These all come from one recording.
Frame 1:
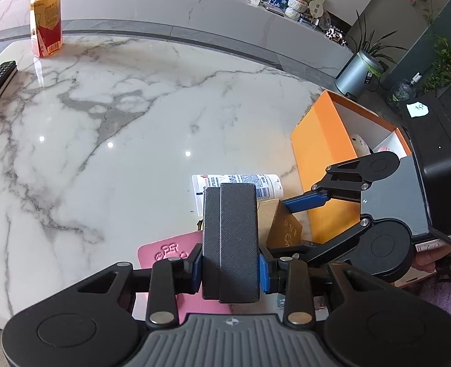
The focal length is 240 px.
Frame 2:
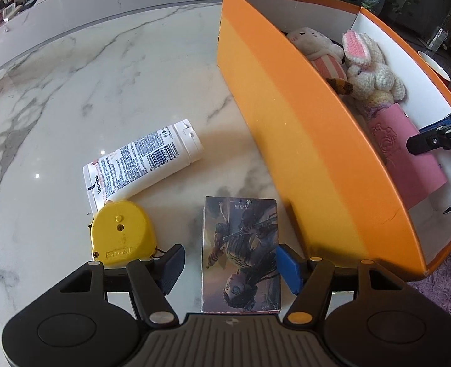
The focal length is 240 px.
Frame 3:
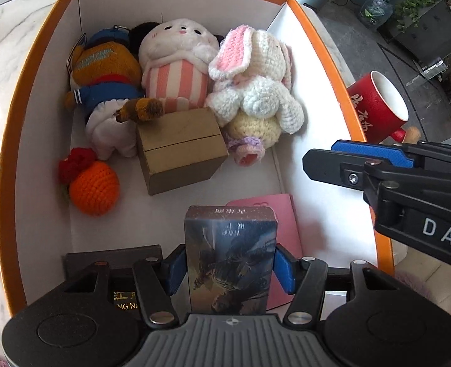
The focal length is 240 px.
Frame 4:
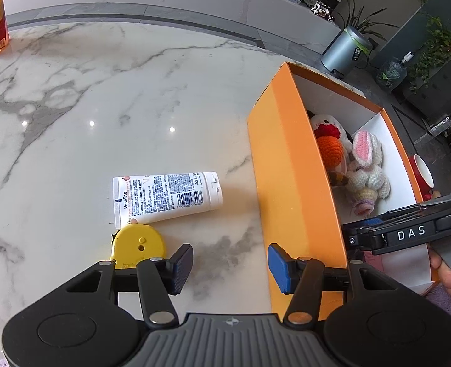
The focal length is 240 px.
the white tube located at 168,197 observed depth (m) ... 0.229
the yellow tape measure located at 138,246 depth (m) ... 0.199
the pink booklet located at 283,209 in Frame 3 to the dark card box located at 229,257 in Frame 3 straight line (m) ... 0.106
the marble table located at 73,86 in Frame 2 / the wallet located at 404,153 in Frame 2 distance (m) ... 0.407
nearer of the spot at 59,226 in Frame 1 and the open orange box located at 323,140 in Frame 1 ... spot at 59,226 in Frame 1
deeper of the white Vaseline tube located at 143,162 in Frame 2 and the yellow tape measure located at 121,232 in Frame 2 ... white Vaseline tube
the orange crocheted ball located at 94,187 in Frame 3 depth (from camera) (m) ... 0.149
